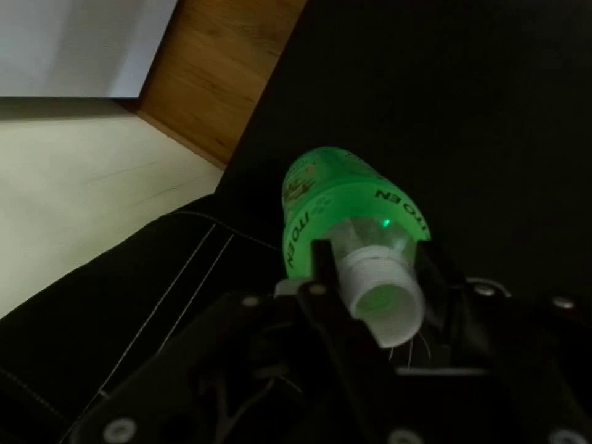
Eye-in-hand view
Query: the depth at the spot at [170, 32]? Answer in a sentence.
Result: I'd estimate 111.1 centimetres.
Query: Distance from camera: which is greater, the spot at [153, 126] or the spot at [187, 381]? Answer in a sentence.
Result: My answer is the spot at [153, 126].
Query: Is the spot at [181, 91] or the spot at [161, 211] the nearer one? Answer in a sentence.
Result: The spot at [161, 211] is closer.
